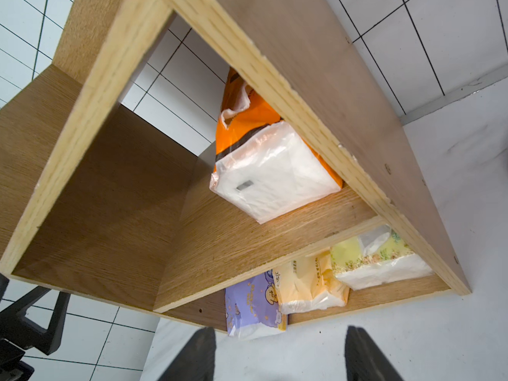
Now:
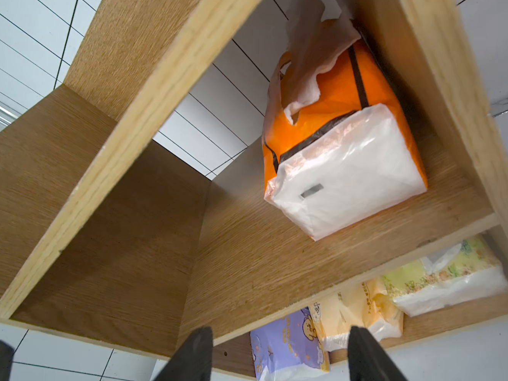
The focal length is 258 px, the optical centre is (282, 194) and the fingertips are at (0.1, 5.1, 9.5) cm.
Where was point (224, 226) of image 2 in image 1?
[201, 202]
